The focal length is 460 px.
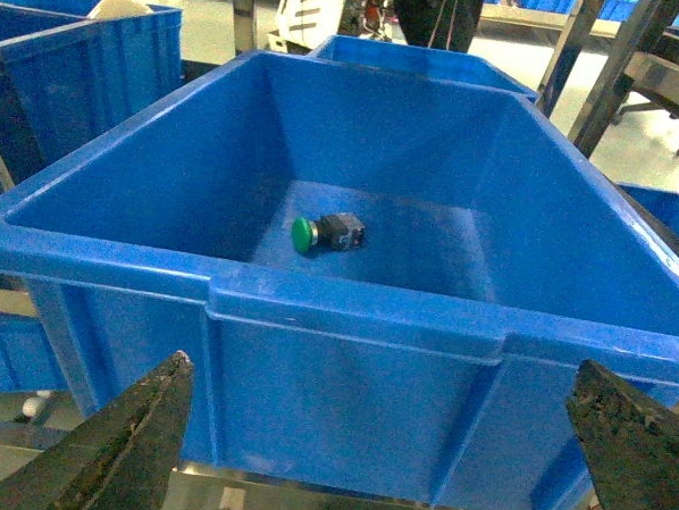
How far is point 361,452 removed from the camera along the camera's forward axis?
24.5 centimetres

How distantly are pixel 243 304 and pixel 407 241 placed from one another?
40.3cm

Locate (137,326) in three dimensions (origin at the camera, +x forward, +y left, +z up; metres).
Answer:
(0.212, 0.095, -0.034)

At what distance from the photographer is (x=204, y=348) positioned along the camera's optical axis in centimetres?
20.4

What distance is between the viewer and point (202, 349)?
206 mm

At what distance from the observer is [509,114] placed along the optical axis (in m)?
0.563

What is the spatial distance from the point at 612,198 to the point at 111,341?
32.0 centimetres

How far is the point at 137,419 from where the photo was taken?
3.02 inches

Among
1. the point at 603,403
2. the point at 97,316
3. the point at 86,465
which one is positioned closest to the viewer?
the point at 86,465

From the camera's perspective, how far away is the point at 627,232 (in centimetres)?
27.1

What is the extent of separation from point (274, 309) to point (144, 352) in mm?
93

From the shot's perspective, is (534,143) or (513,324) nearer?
(513,324)

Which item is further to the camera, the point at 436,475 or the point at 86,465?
the point at 436,475

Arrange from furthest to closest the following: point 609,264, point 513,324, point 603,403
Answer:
point 609,264 > point 513,324 > point 603,403

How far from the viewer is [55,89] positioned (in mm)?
529

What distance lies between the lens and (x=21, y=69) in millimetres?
464

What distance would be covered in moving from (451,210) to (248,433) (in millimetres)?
462

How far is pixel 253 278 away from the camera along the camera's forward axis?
17.9cm

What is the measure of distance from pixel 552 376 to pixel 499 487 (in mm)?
94

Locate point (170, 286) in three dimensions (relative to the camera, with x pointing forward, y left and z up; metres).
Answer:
(0.178, 0.067, -0.013)

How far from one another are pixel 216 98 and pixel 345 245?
20.4cm

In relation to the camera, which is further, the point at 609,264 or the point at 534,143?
the point at 534,143

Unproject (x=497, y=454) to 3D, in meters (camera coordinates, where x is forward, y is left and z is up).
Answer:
(0.230, -0.081, -0.103)
